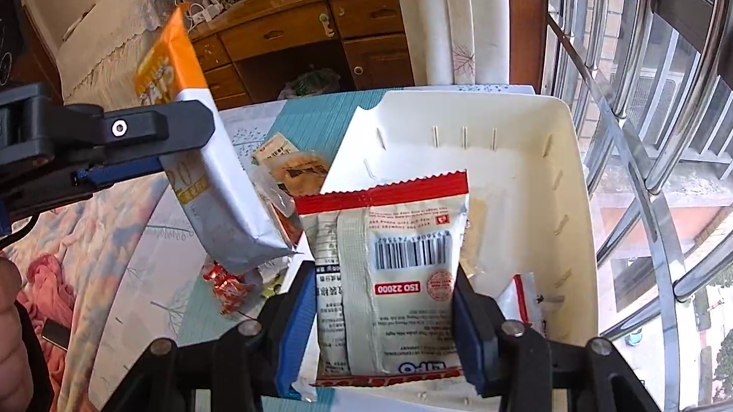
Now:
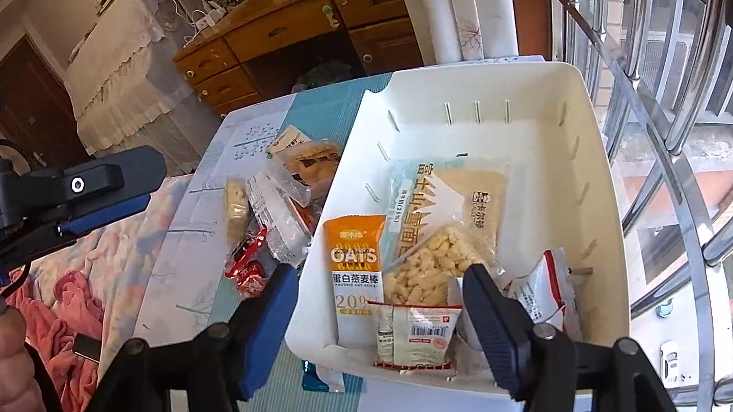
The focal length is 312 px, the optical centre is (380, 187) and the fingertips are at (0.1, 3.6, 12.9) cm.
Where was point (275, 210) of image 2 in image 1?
[257, 216]
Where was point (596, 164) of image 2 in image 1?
[576, 197]
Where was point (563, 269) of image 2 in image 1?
[532, 293]
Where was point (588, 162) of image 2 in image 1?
[568, 194]
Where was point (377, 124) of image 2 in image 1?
[365, 140]
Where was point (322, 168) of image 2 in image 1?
[308, 180]
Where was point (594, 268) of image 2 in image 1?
[566, 296]
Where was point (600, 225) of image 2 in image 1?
[575, 255]
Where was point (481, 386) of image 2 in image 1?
[450, 403]
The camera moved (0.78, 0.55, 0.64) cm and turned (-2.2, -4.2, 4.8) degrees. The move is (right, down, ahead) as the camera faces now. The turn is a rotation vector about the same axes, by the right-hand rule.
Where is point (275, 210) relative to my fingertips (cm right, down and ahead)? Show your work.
Match in image 1: (257, 216)
Lens distortion: too large to triangulate
Depth by eye ~ 35.7 cm
Right of the camera ~ -12.5 cm
Down from the camera ~ 2.7 cm
From the fingertips = (right, down, depth) - fingertips = (-12.5, 2.7, 35.7) - (0.1, 3.6, 12.9) = (-12.6, -0.9, 22.8) cm
Would closing now pinch that exact spot? no
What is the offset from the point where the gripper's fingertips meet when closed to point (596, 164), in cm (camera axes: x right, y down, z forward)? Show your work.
Match in image 1: (576, 197)
Lens distortion: too large to triangulate
Depth by eye ~ 23.0 cm
Right of the camera ~ 19.4 cm
Down from the camera ~ -2.0 cm
From the fingertips = (right, down, depth) - fingertips = (19.4, -2.0, 23.0) - (0.1, 3.6, 12.9) = (19.3, -5.6, 10.1) cm
Would closing now pinch that exact spot? no
